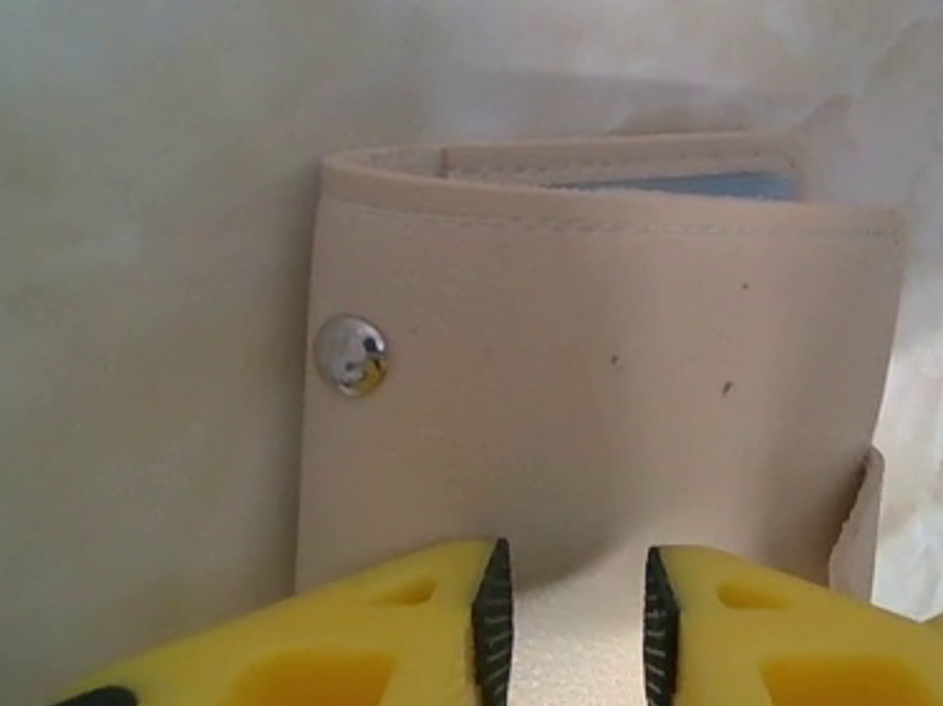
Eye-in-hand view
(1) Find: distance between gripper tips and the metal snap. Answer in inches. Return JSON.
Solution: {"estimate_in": 1.3}
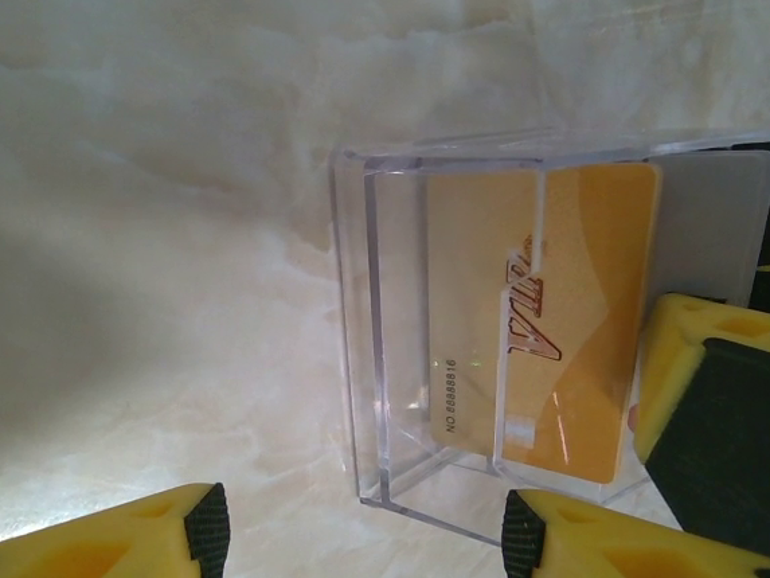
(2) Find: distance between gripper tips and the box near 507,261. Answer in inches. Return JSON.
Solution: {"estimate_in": 3.0}
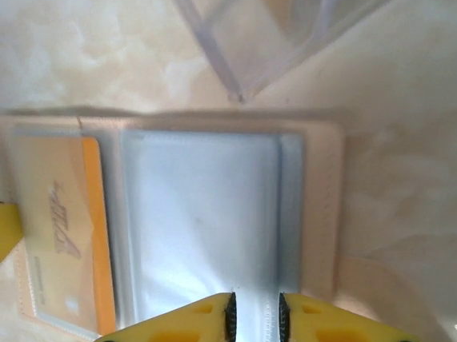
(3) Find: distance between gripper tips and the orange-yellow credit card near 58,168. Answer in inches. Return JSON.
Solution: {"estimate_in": 4.4}
